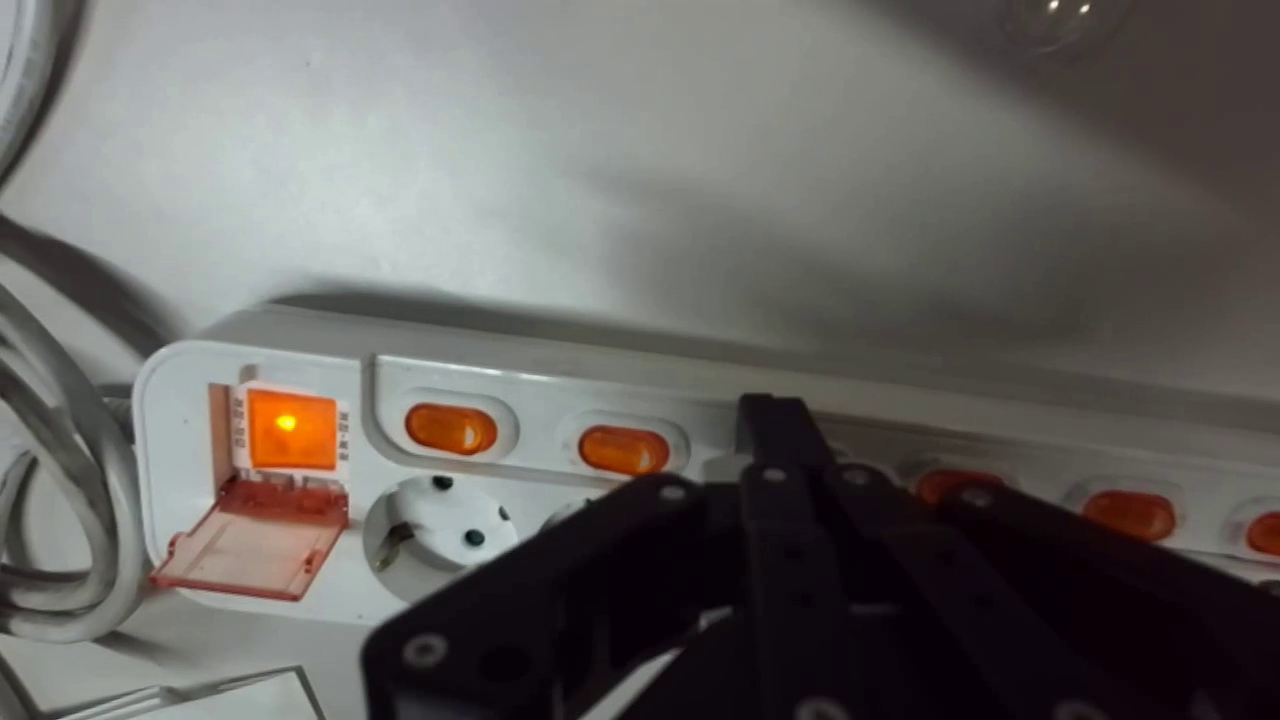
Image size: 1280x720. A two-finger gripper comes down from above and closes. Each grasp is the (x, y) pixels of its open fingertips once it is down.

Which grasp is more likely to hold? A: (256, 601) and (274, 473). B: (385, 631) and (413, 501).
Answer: A

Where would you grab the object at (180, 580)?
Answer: [[130, 572], [418, 511]]

